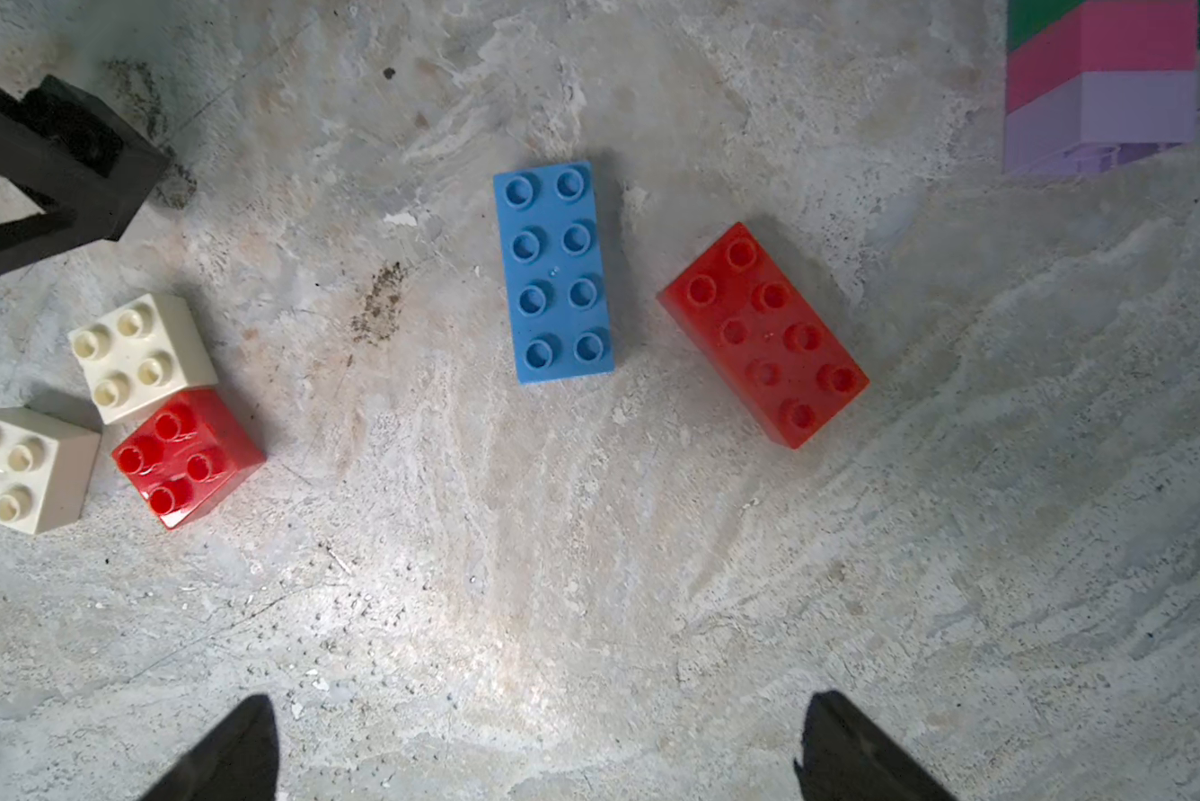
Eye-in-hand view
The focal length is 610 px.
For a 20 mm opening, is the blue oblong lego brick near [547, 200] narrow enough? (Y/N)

N

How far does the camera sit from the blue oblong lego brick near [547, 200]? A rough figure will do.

roughly 0.19 m

